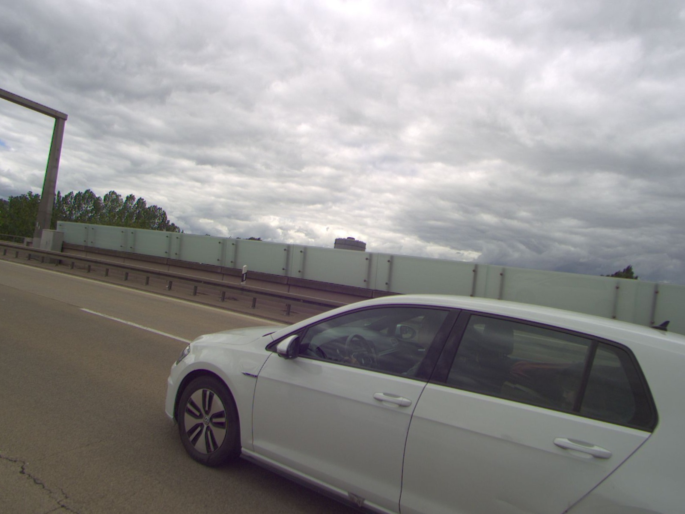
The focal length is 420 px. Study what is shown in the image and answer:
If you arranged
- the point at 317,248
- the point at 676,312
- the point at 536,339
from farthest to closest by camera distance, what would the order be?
the point at 317,248, the point at 676,312, the point at 536,339

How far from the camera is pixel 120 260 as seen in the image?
1818 centimetres

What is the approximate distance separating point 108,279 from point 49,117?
11.3 metres

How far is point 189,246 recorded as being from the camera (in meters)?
16.0

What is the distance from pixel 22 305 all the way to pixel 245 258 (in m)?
6.90

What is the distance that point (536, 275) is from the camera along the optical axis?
9.68 meters

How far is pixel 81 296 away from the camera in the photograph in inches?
427

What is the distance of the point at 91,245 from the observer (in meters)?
19.7

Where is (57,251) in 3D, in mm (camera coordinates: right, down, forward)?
(-13732, -241, 20344)

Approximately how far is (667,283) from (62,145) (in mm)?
25865

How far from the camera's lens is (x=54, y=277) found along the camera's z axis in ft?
49.1

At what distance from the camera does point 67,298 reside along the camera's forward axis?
10053 millimetres

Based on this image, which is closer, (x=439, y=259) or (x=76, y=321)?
(x=76, y=321)

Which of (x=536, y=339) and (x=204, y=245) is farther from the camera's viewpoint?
(x=204, y=245)

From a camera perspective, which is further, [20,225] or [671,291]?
[20,225]

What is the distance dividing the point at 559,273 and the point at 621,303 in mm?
1310

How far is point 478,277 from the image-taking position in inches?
411

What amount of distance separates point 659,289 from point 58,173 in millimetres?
25661

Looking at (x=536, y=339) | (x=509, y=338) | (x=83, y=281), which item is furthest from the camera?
(x=83, y=281)

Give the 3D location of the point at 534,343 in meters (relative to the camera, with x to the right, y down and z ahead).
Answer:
(1.01, 0.44, 2.22)

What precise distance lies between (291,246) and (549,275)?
7.42 meters

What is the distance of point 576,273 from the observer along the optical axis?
30.3 feet

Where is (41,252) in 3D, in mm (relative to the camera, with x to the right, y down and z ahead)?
(-13679, -168, 19194)
